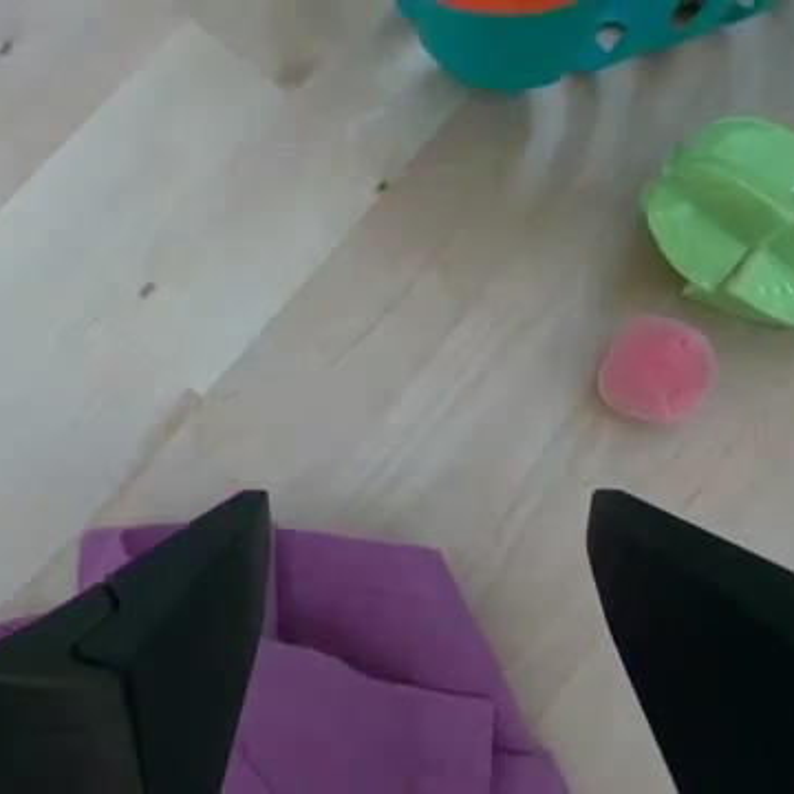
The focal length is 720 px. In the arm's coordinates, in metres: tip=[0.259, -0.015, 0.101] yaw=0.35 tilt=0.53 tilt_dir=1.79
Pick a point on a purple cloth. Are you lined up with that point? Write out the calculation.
Purple cloth: pixel (378, 715)
Where the gripper would land: (378, 529)
Gap right in the image ~ -0.003 m
Gap up in the image ~ -0.047 m
Image right, in the arm's axes = (cos(yaw), sin(yaw)) = (cos(0.35), sin(0.35)) = (0.939, 0.343)
Image up, in the arm's axes = (-sin(yaw), cos(yaw)) = (-0.343, 0.939)
Move = gap right * image right + gap up * image up = -0.003 * (0.939, 0.343) + (-0.047) * (-0.343, 0.939) = (0.013, -0.045) m
Goal = tip + move = (0.259, -0.015) + (0.013, -0.045) = (0.272, -0.060) m
Distance to move = sqrt(0.013**2 + (-0.045)**2) = 0.047 m
Lined up (within 0.02 m)? 0.047 >= 0.02, so no
